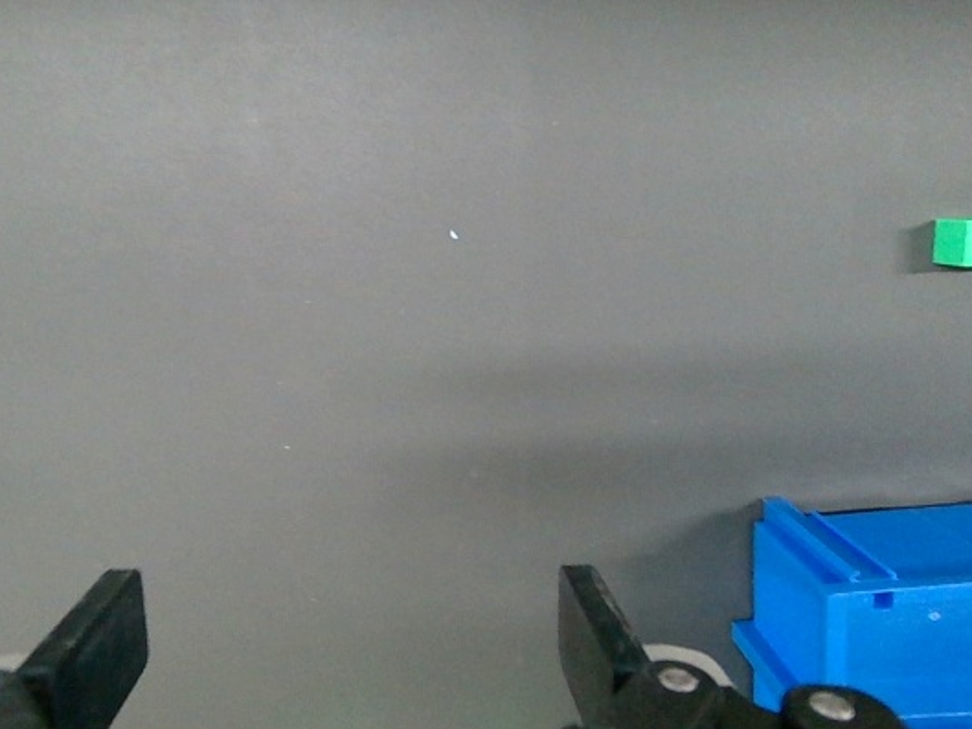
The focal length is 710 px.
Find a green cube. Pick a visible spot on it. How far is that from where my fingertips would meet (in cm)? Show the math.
Where the fingertips would meet: pixel (354, 614), depth ≈ 16.4 cm
Green cube: pixel (954, 235), depth ≈ 54.1 cm
Forward = object depth − fingertip depth = 54.1 − 16.4 = 37.7 cm
Right of the fingertips ≈ 43.6 cm
Down from the fingertips ≈ -14.7 cm
Distance = √(forward² + right² + down²) = √(37.7² + 43.6² + (-14.7)²) = 59.5 cm
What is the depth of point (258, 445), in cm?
59.7
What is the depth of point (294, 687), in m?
0.64
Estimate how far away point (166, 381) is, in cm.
58.9
